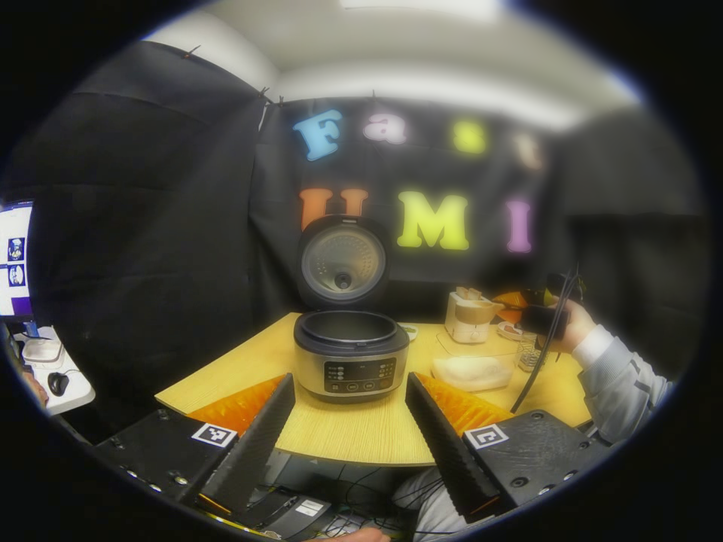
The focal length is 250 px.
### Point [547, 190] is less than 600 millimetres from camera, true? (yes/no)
no

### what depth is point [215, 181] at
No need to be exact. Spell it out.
seven hundred ninety-eight millimetres

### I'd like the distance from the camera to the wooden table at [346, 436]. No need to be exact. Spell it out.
two hundred ninety-one millimetres

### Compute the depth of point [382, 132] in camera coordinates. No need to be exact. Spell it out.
nine hundred eighty-six millimetres

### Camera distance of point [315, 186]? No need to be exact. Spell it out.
one thousand eighteen millimetres

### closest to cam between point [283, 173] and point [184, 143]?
point [184, 143]

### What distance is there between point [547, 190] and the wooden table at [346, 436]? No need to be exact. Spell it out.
one thousand three hundred fifty-two millimetres

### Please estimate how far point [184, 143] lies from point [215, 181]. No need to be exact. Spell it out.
two hundred fifty-one millimetres

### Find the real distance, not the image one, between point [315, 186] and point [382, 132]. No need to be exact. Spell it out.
four hundred fifty-three millimetres

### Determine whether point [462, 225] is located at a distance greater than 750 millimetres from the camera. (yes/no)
yes

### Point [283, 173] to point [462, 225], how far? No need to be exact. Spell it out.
eight hundred sixty-four millimetres

